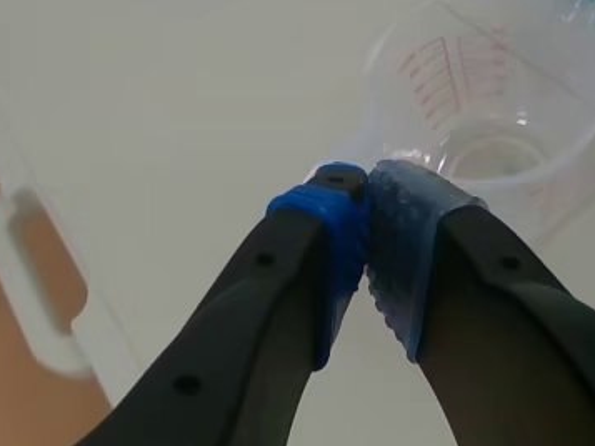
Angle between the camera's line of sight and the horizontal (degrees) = 58
